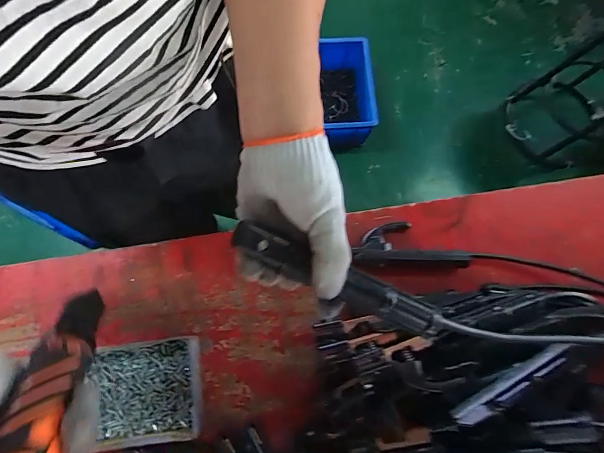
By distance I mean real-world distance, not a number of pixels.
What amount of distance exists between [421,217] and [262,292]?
0.276 metres

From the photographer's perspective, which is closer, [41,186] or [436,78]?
[41,186]

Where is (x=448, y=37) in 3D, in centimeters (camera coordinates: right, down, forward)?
(61.0, -79.6, 158.8)

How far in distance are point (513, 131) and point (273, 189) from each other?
149.3 centimetres

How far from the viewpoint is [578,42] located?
149.1 centimetres

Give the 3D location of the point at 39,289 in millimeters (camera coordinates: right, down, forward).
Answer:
(-385, 93, 509)

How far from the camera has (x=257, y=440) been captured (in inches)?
18.00

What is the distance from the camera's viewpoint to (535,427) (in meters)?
0.435

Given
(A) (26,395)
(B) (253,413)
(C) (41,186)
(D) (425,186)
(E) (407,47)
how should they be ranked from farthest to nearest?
(E) (407,47)
(D) (425,186)
(B) (253,413)
(C) (41,186)
(A) (26,395)

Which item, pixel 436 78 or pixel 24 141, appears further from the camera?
pixel 436 78

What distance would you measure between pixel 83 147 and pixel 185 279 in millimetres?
247

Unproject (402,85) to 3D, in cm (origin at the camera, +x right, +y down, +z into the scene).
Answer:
(39.3, -55.6, 148.2)

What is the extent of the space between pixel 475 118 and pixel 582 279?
1049mm

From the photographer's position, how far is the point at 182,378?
0.490 meters

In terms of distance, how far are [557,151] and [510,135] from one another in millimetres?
168

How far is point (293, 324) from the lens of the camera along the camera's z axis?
0.526 m

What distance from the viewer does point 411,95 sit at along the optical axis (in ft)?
4.876

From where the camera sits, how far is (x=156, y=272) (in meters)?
0.529

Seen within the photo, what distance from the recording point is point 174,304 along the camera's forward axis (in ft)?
1.707

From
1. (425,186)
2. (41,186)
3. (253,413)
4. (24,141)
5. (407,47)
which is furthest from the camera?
(407,47)

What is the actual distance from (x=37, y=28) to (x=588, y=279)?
711 mm

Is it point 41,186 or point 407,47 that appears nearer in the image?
point 41,186

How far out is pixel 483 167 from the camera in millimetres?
1350
